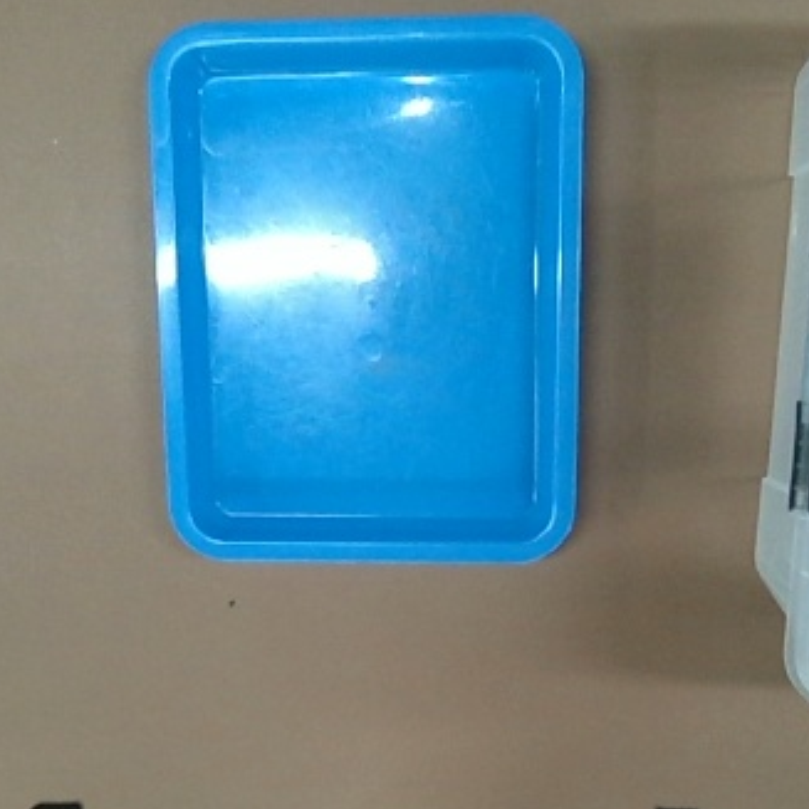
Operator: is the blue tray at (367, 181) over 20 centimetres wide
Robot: yes
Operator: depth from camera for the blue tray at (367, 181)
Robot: That's 60.9 centimetres.
